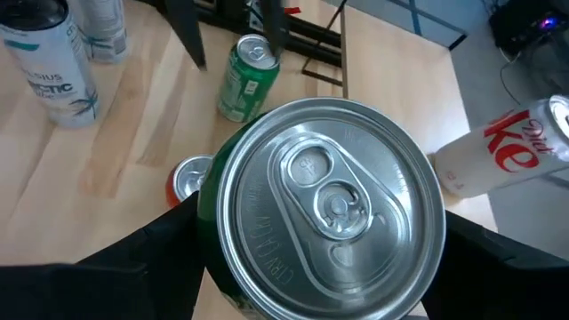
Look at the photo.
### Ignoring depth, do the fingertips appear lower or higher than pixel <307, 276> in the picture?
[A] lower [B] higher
B

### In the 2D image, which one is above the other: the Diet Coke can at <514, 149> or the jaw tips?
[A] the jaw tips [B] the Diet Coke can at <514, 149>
B

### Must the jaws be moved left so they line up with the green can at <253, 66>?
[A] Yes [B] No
A

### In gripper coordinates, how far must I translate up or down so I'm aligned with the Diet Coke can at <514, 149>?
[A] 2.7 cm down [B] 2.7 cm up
A

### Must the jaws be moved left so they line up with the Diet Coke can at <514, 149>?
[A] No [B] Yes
A

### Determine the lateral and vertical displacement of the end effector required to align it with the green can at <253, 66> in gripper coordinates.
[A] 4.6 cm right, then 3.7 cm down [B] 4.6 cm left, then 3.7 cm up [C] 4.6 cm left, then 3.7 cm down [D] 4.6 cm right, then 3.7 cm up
B

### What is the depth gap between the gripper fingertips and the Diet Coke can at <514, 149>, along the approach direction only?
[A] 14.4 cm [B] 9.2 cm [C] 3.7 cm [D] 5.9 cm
A

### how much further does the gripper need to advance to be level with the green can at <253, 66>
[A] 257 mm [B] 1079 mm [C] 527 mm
A

